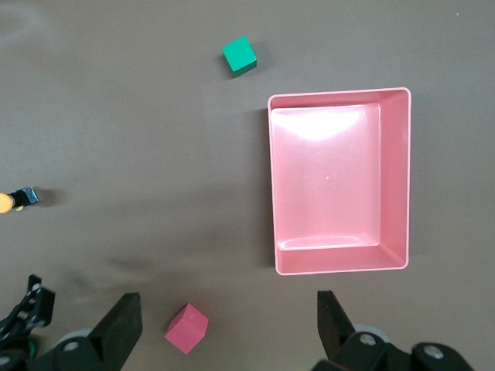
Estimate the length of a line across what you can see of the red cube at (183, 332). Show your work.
True span ~ 8.3 cm
Edges: (174, 344), (201, 312)
Apparent span = sqrt((201 - 174)**2 + (344 - 312)**2) = 42 px
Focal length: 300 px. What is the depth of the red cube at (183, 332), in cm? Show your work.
Distance = focal length * true span / apparent span = 300 * 8.3 / 42 = 59.3 cm
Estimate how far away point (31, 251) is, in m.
0.659
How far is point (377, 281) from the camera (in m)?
0.652
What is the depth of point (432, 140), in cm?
60.5
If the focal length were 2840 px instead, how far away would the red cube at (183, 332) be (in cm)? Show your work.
Distance = focal length * true span / apparent span = 2840 * 8.3 / 42 = 561.2 cm
